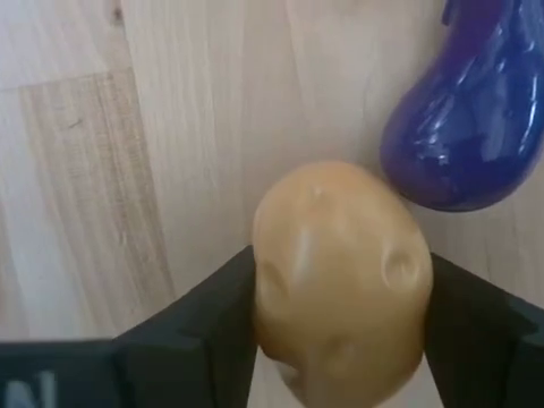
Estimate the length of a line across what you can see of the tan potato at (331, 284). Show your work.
Actual size ≈ 3.8 cm
Endpoints: (256, 287), (431, 282)
Size in the image = √((431 - 256)² + (287 - 282)²) = 175 px
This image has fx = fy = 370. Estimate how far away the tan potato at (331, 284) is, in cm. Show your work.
Distance from the camera = focal length × actual size / size in the image = 370 × 3.8 / 175 = 8.0 cm
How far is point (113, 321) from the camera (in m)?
0.096
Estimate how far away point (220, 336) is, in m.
0.058
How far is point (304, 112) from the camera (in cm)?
9.1
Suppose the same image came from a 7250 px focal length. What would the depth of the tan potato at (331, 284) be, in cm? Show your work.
Distance from the camera = focal length × actual size / size in the image = 7250 × 3.8 / 175 = 157.4 cm
